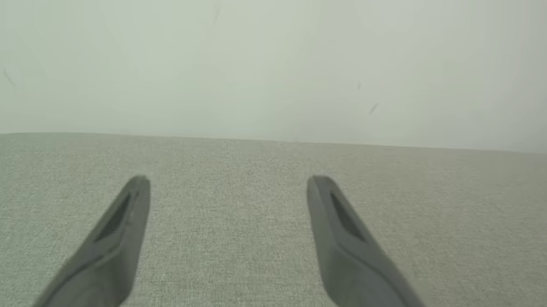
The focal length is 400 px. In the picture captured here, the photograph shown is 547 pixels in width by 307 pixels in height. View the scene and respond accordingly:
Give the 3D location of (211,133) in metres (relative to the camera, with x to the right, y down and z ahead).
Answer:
(-0.104, -0.034, 0.658)

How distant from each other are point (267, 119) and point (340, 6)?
0.202 metres

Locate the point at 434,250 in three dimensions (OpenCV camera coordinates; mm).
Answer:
(123, 75, 310)

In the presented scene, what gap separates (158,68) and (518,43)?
574 mm

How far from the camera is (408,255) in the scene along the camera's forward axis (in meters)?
0.300

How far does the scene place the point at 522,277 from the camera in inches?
11.61

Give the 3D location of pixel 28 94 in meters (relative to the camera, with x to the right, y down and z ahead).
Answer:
(-0.391, -0.098, 0.587)

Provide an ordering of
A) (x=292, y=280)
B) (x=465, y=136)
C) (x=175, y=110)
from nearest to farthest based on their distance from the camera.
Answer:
1. (x=292, y=280)
2. (x=175, y=110)
3. (x=465, y=136)

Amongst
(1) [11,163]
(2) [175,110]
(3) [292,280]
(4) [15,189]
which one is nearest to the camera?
(3) [292,280]

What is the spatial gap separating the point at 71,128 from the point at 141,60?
0.551ft

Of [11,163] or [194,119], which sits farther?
[194,119]

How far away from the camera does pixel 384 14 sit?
0.624 metres

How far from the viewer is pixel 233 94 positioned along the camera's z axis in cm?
63.8

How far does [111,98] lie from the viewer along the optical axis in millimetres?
611

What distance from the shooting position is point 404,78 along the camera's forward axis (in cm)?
66.9

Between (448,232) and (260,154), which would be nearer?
(448,232)

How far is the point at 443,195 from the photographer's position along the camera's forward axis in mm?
391

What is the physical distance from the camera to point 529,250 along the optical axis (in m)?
0.326

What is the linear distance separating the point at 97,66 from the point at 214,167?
1.075 feet

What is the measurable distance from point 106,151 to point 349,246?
0.383 m

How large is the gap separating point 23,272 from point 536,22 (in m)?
0.772

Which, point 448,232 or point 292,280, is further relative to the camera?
point 448,232

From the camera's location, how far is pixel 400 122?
699mm
